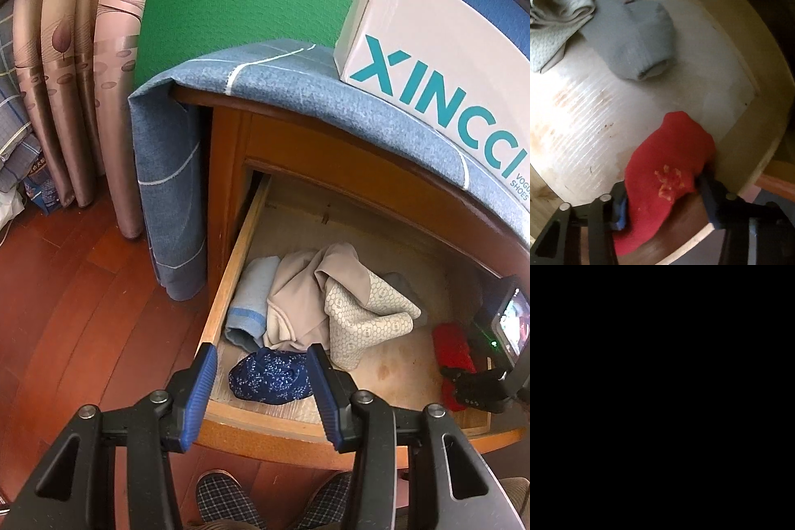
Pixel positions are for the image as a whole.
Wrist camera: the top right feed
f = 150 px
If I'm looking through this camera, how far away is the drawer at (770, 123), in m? around 0.115 meters
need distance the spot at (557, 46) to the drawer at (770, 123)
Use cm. around 22.1 centimeters
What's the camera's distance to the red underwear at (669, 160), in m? around 0.091 meters
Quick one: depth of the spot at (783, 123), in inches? around 4.0 inches
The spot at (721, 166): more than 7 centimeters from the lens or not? yes
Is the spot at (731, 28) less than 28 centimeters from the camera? yes
